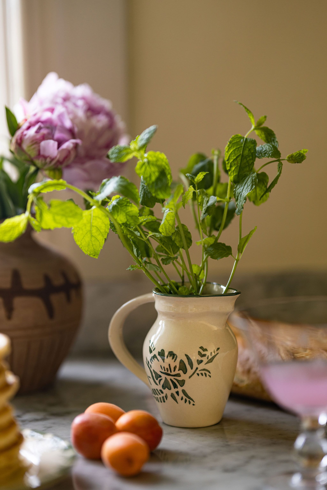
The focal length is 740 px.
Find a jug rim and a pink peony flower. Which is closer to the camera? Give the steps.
Jug rim: at (202, 296), depth ≈ 65.7 cm
Pink peony flower: at (85, 126), depth ≈ 78.1 cm
Compare the depths: 65.7 < 78.1
Answer: jug rim
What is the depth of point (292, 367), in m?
0.53
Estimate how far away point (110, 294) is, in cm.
103.9
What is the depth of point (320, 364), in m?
0.53
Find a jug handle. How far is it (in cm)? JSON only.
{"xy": [119, 336], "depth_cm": 72.8}
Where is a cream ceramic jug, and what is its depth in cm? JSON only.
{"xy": [185, 354], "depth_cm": 65.3}
